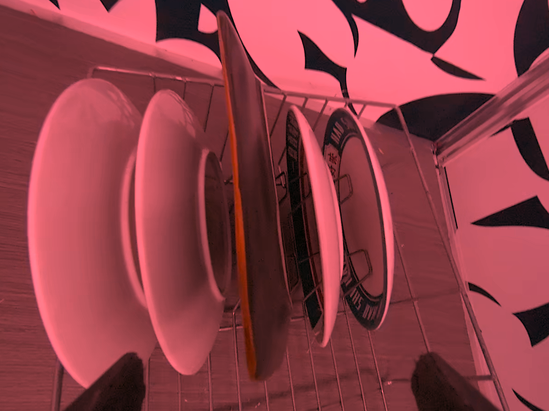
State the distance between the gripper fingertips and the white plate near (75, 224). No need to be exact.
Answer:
5 in
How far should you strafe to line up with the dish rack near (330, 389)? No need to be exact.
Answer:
2 in right
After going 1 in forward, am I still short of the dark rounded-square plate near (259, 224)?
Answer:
yes
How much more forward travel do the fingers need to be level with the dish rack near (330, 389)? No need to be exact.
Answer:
6 in
